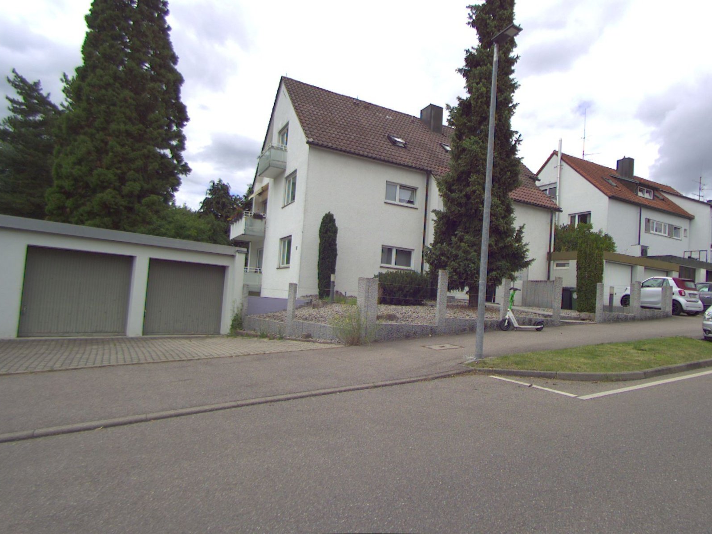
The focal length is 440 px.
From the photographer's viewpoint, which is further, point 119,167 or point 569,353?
point 119,167

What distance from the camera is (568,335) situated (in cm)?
1067

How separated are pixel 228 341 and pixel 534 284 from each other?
15647 mm

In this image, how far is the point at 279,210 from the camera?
2058 cm

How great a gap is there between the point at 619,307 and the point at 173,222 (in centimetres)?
2431

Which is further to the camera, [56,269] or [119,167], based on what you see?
[119,167]

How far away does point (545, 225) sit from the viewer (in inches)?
885

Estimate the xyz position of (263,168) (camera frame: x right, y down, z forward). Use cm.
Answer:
(-448, -457, 2154)

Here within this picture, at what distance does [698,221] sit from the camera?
33.7 metres

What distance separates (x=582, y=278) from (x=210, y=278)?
14105 millimetres

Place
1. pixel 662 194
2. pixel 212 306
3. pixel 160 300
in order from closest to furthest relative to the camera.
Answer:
pixel 160 300 → pixel 212 306 → pixel 662 194

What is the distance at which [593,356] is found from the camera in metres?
7.69

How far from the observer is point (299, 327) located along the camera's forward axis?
38.1 ft

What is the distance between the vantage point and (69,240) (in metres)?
11.3

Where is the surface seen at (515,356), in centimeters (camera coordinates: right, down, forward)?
(291, 156, 784)

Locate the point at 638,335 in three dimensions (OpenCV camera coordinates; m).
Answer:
(6.91, 1.61, 10.39)

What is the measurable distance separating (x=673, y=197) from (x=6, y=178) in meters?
52.3

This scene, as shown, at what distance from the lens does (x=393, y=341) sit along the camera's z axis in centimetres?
972

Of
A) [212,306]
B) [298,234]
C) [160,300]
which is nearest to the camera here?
[160,300]

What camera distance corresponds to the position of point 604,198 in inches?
1184

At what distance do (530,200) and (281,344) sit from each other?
16.8 metres

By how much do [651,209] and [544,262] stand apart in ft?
54.8

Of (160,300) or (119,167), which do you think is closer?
(160,300)
